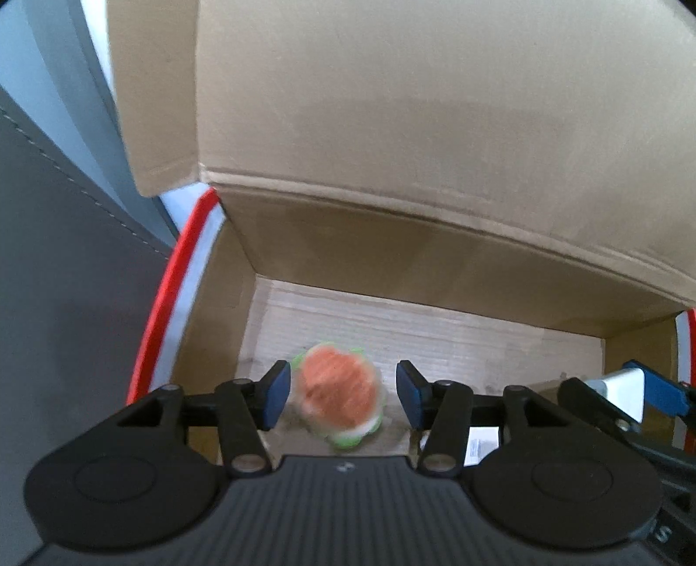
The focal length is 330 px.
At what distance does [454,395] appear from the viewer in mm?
90

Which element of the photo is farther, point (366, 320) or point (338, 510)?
point (366, 320)

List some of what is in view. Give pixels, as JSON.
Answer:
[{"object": "plush burger", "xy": [337, 394]}, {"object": "open cardboard box", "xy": [392, 243]}]

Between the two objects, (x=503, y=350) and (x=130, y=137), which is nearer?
(x=130, y=137)

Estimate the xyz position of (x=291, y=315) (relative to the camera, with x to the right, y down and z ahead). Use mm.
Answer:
(-37, 21, 204)

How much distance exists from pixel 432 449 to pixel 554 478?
0.095 feet

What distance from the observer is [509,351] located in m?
0.196

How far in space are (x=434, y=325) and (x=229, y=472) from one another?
170 millimetres

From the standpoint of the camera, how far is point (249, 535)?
0.122 ft

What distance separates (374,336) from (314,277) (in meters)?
0.053

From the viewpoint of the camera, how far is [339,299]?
209 mm

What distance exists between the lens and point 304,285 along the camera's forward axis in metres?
0.211

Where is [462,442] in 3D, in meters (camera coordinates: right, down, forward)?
(0.027, 0.037, 0.065)

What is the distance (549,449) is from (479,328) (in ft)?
0.506

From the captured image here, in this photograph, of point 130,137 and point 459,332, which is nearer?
point 130,137

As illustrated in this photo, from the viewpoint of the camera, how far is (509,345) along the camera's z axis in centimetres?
19.7

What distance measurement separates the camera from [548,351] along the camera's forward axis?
0.196m

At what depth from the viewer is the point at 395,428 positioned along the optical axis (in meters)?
0.183
